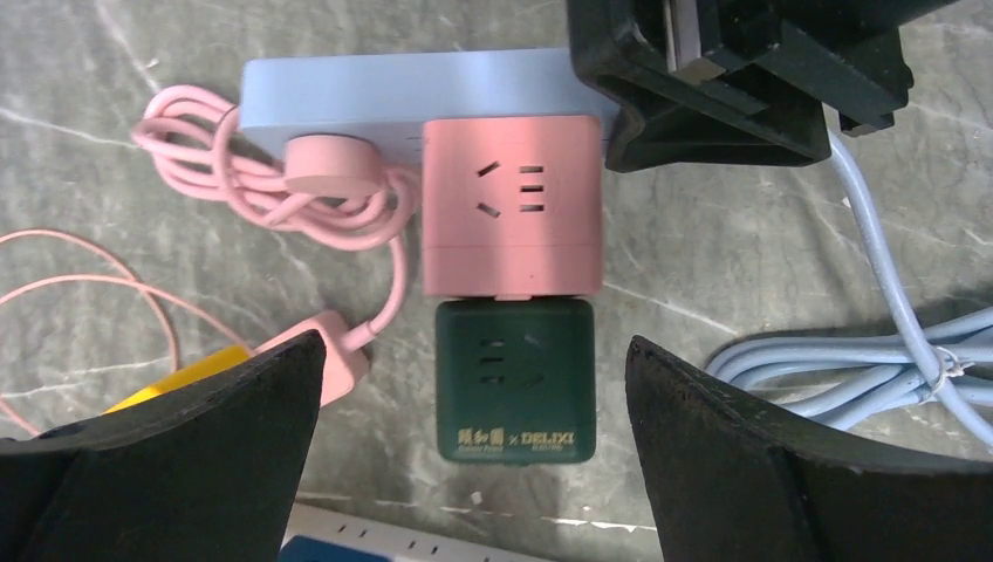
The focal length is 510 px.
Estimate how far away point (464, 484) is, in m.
0.286
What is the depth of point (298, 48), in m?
0.277
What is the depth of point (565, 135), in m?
0.165
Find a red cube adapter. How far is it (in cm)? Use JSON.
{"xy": [512, 166], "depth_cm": 16.5}
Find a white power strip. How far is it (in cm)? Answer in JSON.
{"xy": [329, 537], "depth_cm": 27.8}
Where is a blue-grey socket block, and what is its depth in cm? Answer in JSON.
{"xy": [367, 96], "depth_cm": 17.7}
